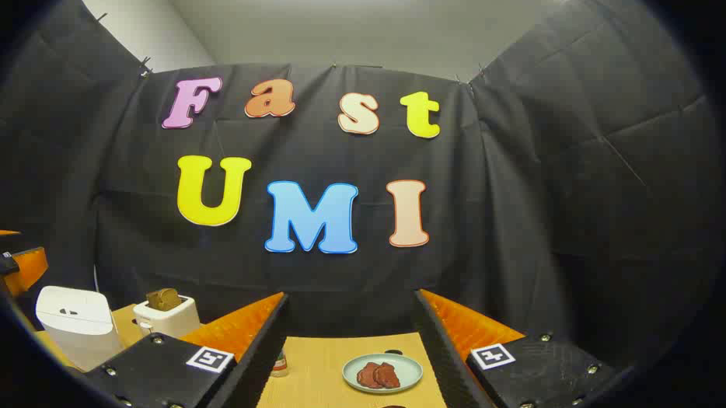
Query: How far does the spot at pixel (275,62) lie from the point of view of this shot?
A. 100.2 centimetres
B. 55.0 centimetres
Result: A
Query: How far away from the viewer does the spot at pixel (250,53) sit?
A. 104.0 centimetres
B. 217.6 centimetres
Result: B
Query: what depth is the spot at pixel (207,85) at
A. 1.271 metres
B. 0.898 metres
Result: B
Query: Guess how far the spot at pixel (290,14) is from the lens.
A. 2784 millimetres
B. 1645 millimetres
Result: B
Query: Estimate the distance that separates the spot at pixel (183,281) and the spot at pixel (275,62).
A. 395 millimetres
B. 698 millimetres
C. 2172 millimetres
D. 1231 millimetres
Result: D
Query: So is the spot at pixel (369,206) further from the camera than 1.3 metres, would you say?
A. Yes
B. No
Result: B
